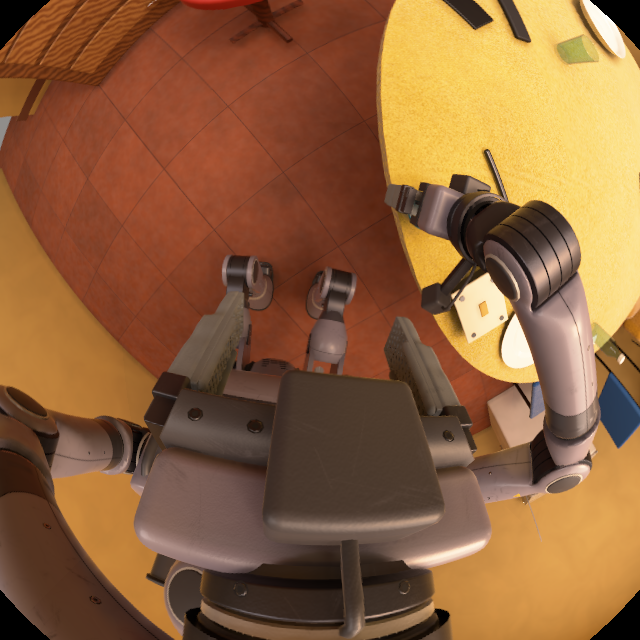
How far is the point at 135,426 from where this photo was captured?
34.4 cm

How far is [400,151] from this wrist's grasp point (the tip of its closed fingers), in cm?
33.9

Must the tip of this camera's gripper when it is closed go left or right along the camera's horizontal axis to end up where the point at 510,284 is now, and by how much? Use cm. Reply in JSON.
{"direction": "right", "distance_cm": 12.1}

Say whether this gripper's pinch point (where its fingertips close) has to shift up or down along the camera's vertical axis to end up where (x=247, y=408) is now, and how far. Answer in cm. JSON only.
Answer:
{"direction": "down", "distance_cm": 2.4}

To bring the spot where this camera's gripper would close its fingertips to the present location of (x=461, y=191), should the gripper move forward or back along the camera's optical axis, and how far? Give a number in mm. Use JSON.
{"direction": "forward", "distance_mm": 39}

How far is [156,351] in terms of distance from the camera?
1.483 metres

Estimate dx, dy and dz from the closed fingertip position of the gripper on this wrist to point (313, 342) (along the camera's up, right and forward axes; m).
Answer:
(-0.065, -0.018, 0.591)

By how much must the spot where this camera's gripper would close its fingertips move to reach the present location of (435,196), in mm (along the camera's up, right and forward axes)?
(114, 105, 35)

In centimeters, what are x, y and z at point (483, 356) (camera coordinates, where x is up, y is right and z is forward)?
(-9.4, 42.3, 55.3)

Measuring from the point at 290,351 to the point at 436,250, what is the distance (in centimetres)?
116.1

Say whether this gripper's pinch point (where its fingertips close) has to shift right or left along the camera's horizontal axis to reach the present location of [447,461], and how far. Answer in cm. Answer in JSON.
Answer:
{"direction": "right", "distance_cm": 3.9}

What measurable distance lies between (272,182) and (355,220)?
40.5 centimetres

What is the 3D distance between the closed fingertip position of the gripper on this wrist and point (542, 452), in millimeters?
326

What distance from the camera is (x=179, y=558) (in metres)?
0.031

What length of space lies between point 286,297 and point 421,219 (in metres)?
1.088

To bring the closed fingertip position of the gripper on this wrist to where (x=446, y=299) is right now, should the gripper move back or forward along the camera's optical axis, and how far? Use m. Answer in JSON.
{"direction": "forward", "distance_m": 0.069}

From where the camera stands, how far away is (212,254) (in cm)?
113.9

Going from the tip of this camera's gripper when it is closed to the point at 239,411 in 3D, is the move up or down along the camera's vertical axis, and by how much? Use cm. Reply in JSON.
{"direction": "down", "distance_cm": 2.5}

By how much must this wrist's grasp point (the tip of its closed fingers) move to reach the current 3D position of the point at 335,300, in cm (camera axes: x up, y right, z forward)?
(6.2, 4.9, 62.2)

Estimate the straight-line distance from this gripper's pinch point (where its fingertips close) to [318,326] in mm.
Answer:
602
